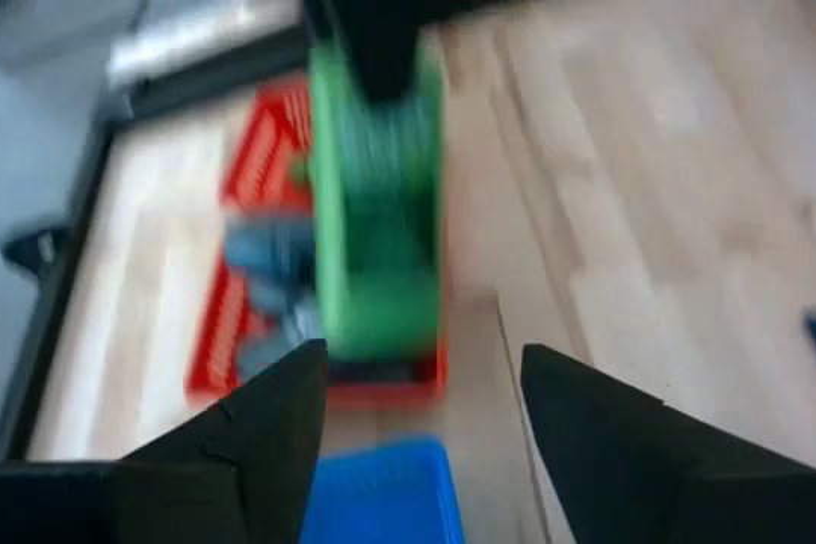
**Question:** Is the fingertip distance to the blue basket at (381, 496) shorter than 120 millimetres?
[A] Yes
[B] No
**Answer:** B

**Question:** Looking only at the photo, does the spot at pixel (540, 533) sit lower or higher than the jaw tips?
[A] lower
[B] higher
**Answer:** A

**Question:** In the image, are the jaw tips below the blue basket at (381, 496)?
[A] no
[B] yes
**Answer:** A

